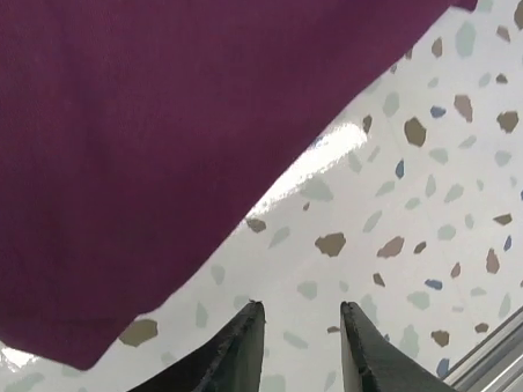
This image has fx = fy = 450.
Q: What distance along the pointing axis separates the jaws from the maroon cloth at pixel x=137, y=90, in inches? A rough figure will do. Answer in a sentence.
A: Looking down the gripper's axis, the fingertips are behind the maroon cloth at pixel x=137, y=90 by 4 inches.
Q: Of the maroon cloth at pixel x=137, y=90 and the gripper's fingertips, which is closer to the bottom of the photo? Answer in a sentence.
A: The gripper's fingertips are closer to the bottom edge than the maroon cloth at pixel x=137, y=90.
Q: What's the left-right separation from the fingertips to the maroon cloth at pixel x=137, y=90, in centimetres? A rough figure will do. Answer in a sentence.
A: The side-to-side move that centers the gripper on the maroon cloth at pixel x=137, y=90 is 8 centimetres to the left.
